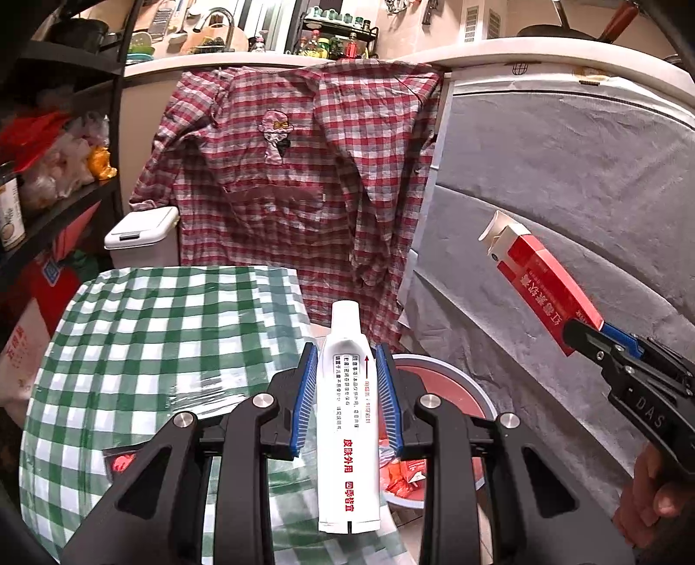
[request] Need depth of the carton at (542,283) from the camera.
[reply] Its depth is about 150 mm.
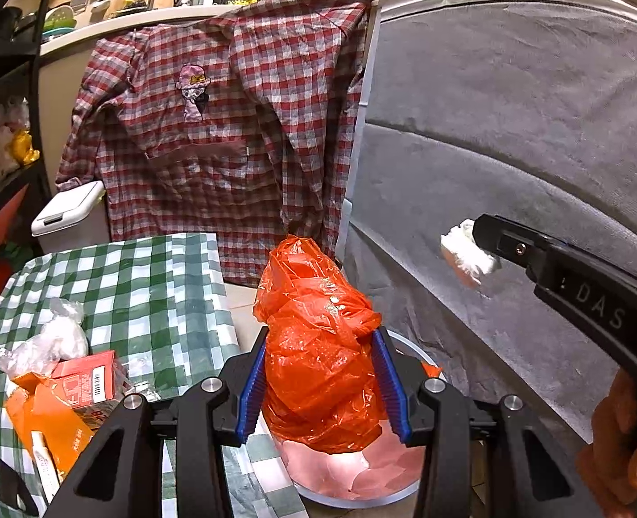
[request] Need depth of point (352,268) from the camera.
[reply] Its depth is about 536 mm.
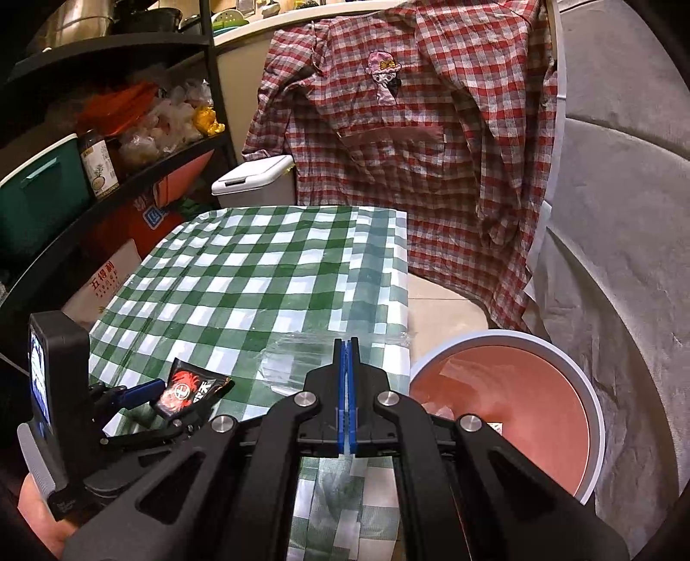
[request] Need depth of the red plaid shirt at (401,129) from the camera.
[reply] Its depth is about 539 mm.
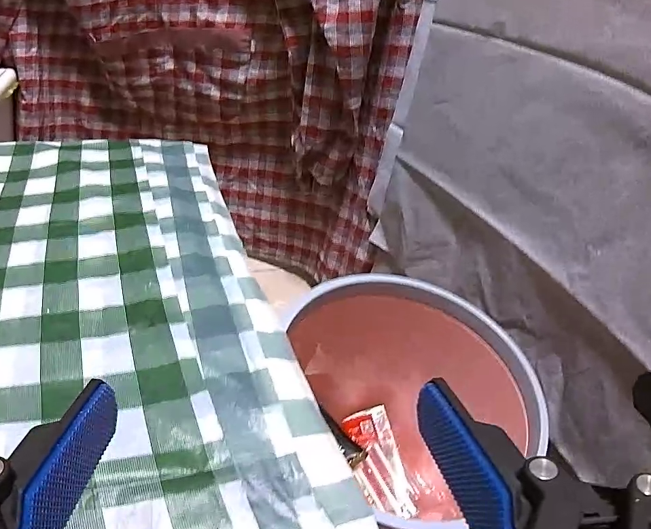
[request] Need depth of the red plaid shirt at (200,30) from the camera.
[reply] Its depth is about 586 mm.
